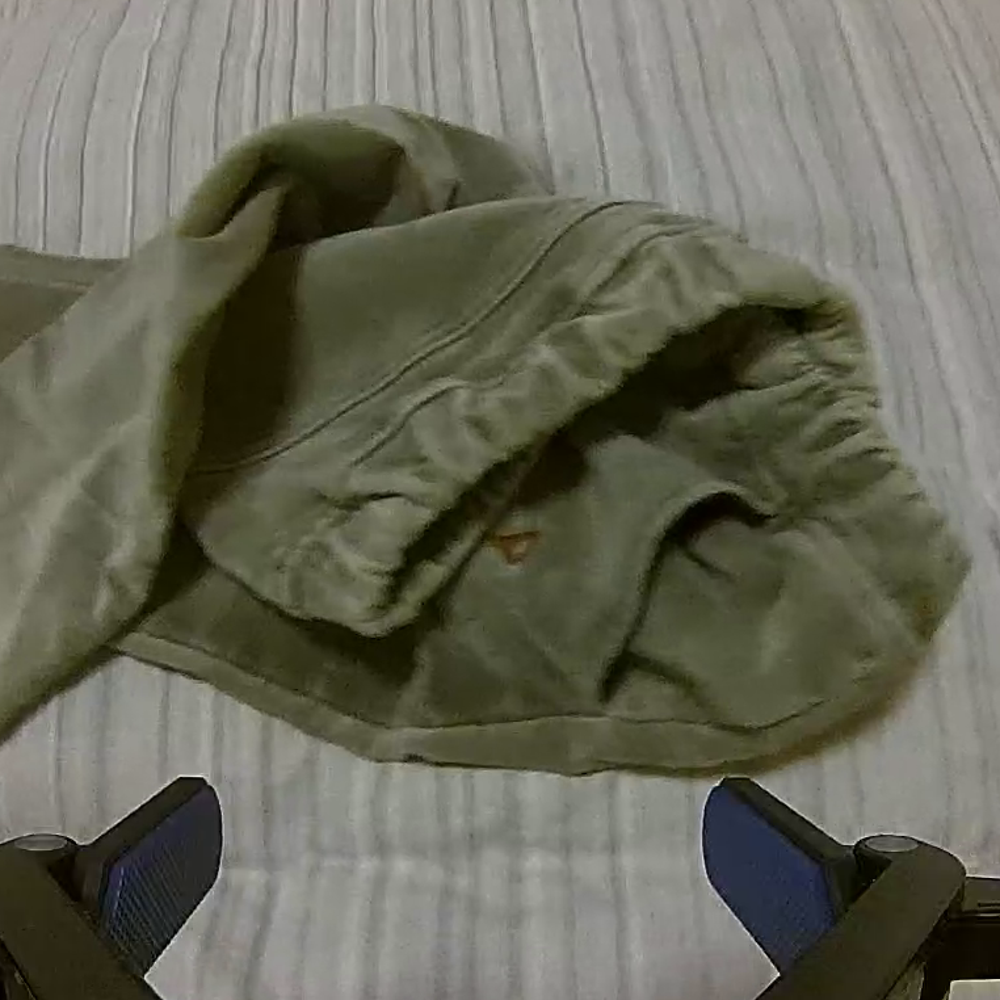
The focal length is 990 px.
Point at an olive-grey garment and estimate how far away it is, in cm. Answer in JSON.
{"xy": [423, 452], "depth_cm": 33.7}
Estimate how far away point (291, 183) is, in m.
0.368
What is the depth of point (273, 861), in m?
0.361
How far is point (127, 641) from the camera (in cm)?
38.5
